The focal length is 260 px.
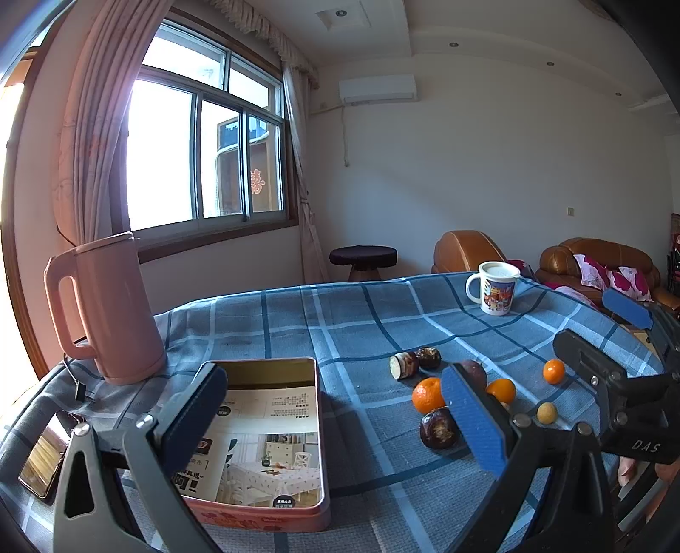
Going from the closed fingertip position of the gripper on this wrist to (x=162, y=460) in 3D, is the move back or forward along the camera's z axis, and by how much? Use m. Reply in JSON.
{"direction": "back", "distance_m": 0.077}

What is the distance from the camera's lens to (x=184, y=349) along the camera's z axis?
1.331ft

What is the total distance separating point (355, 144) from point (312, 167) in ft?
1.75

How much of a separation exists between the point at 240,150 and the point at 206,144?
35.2cm

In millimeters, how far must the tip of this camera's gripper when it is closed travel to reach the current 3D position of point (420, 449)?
170

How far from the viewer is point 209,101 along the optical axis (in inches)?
49.77

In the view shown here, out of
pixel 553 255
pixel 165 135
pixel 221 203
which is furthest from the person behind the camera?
pixel 553 255

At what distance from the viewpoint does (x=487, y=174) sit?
6.711ft

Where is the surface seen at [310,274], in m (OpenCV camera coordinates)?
(-0.226, -0.167, 2.621)

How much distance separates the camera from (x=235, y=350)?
40.9 centimetres

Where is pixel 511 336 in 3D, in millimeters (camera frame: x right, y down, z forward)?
(333, 84, 394)

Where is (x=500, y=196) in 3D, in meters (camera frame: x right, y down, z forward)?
(1.679, -0.940, 2.069)

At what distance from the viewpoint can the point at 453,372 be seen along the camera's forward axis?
9.9cm

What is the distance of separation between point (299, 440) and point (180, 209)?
4.839 feet

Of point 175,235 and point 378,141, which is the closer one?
point 175,235

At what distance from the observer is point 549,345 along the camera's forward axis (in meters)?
0.34

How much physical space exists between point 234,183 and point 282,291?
1.57 meters

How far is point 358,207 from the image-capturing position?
8.409 feet

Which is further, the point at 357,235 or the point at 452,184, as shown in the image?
the point at 357,235

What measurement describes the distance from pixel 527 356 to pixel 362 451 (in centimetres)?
31.5

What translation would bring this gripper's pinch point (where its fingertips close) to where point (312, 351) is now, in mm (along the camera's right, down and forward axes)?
(-31, 61, 275)

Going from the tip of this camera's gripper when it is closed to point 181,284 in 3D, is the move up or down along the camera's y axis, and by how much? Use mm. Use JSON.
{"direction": "up", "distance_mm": 68}

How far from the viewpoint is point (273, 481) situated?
18.3 centimetres

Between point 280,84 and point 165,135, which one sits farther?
point 280,84

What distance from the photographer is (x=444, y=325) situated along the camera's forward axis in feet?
1.52

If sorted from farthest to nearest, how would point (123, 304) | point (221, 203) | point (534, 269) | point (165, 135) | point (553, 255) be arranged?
point (534, 269), point (553, 255), point (221, 203), point (165, 135), point (123, 304)

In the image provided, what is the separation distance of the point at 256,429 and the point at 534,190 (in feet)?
9.72
